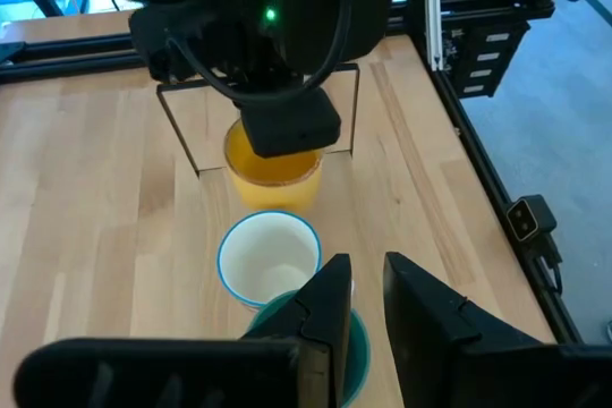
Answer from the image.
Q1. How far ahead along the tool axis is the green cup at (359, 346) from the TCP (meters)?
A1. The green cup at (359, 346) is 0.112 m ahead.

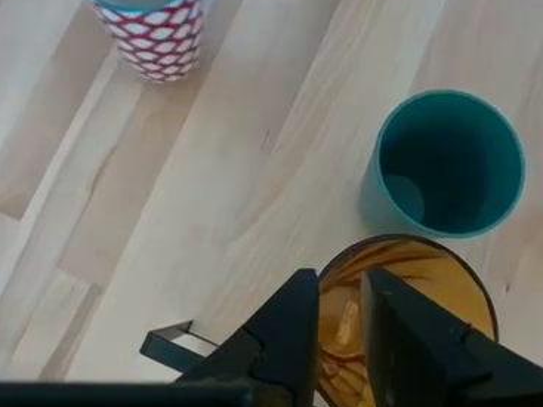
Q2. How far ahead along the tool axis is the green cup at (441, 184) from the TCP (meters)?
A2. The green cup at (441, 184) is 0.255 m ahead.

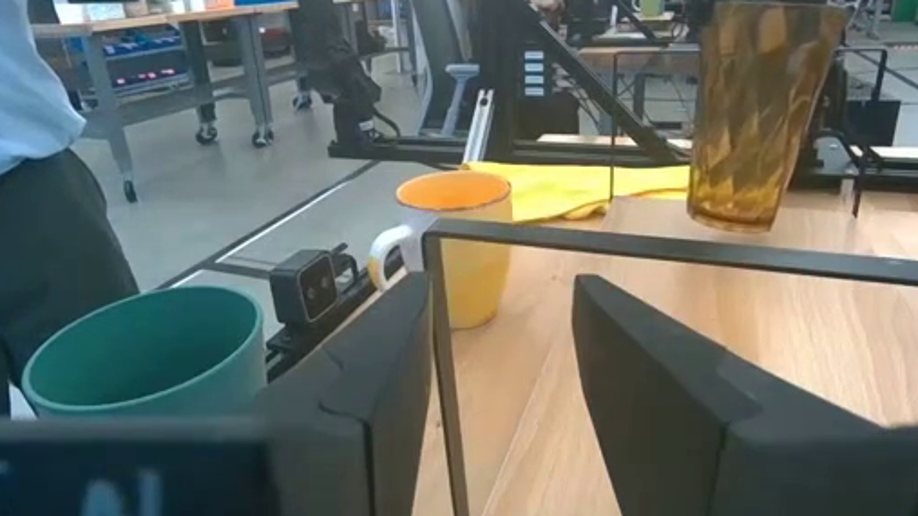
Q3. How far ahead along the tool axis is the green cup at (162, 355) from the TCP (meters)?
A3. The green cup at (162, 355) is 0.135 m ahead.

